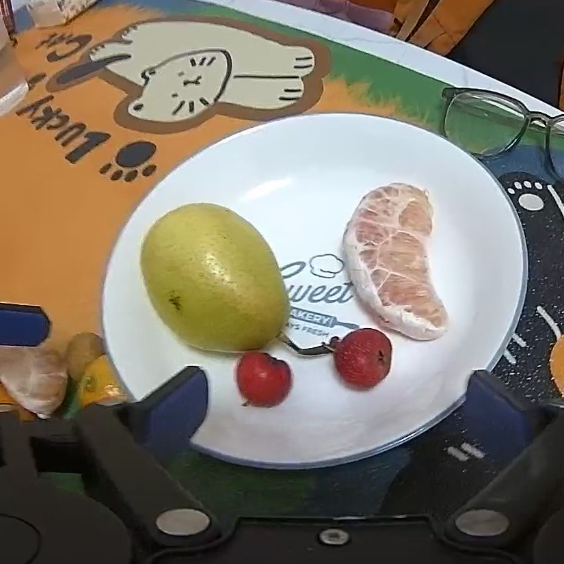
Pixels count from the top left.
Question: will need to grip the peeled citrus segment near <389, 229>, how wide is it
In centimetres, please.
Answer: 4.0

Question: Estimate how far the white plate near <294, 176> lies from the peeled citrus segment near <389, 229> in the physical scene. In centimetres, please.
Answer: 7.4

Question: What's the z-distance of the white plate near <294, 176> from the camera in centimetres?
Answer: 29.8

